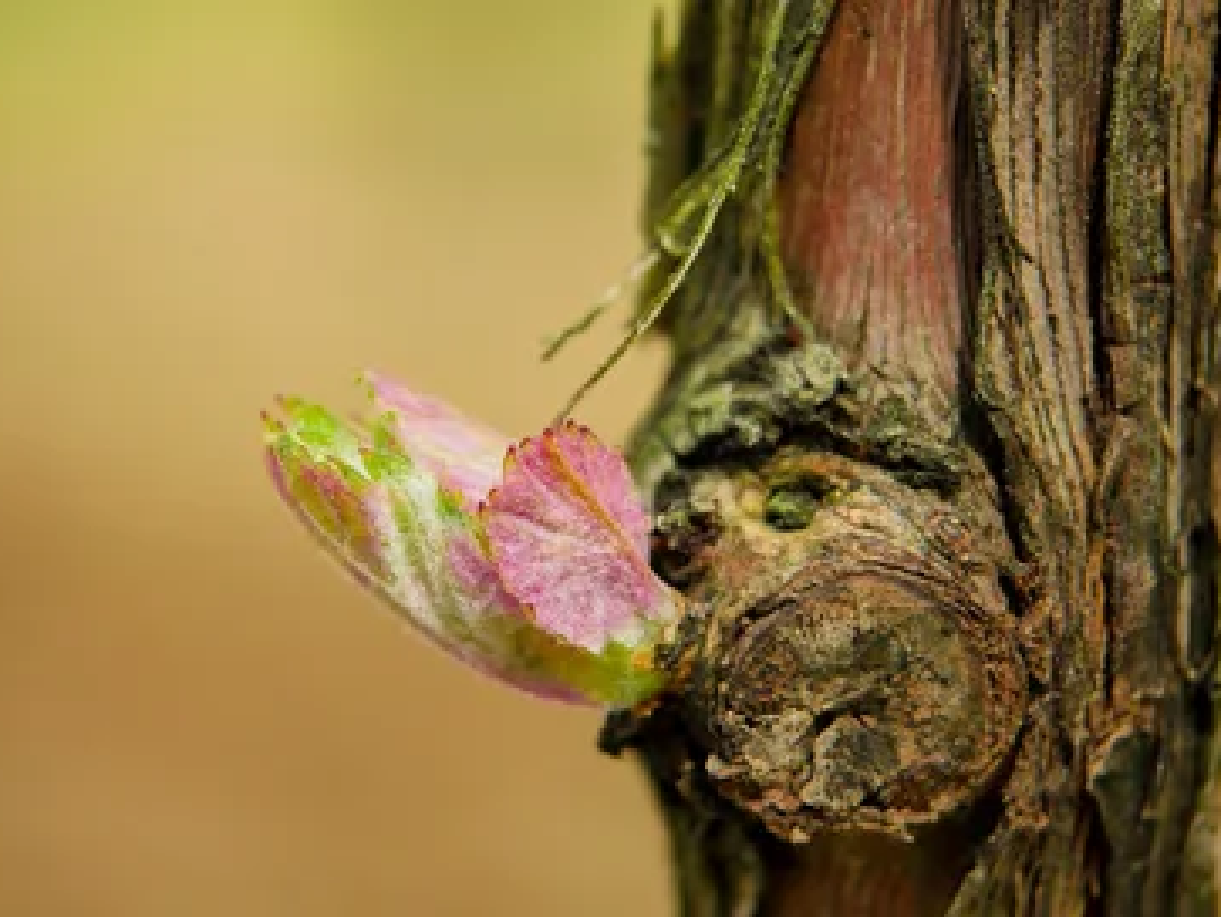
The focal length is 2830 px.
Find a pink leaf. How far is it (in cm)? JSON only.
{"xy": [575, 541], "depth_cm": 21.5}
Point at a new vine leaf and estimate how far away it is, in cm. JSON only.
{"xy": [487, 541], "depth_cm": 21.5}
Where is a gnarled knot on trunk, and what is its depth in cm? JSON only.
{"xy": [844, 645], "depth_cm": 21.1}
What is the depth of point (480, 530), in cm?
21.5
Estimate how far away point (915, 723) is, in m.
0.21
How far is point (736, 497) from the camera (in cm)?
22.4
